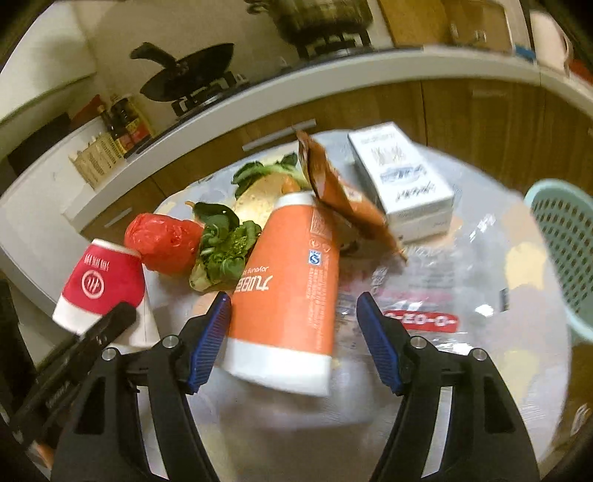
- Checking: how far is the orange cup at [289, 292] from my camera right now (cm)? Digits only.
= 10.5
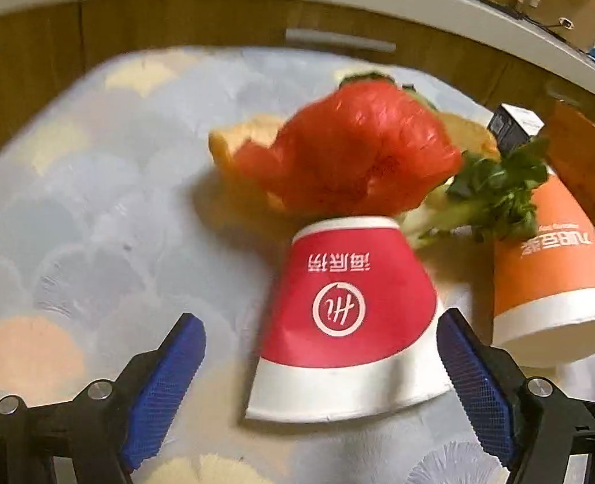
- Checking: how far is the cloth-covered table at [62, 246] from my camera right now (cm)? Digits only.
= 15.1
